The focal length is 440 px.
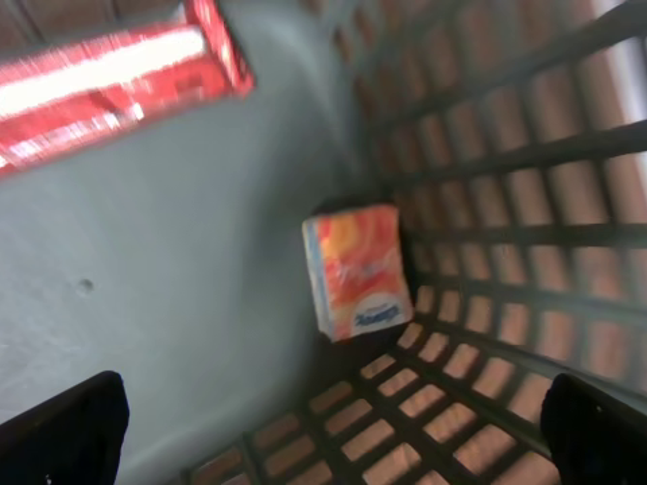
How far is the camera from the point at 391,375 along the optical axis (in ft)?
0.844

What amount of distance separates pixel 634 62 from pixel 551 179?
0.052m

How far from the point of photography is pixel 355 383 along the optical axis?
0.871 feet

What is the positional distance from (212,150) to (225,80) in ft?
0.130

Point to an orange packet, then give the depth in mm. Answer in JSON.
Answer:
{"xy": [360, 274], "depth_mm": 259}

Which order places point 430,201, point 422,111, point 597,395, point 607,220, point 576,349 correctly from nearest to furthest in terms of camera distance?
point 597,395 < point 607,220 < point 576,349 < point 422,111 < point 430,201

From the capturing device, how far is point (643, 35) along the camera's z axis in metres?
0.127

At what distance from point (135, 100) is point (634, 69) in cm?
21.6

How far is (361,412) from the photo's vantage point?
0.788ft

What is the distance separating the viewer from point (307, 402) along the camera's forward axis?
0.875 ft

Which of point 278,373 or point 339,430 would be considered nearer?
point 339,430

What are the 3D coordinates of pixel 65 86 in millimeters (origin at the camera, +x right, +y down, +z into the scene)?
(-123, -74, 210)

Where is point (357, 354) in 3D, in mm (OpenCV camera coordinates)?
(22, 72, 281)

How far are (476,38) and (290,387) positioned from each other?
0.705 feet

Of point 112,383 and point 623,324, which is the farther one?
point 623,324

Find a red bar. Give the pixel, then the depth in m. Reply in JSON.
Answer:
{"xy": [58, 93], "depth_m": 0.209}

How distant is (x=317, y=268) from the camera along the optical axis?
0.257 meters

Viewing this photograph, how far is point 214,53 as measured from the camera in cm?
23.7

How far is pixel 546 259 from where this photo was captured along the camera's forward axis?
0.624 feet
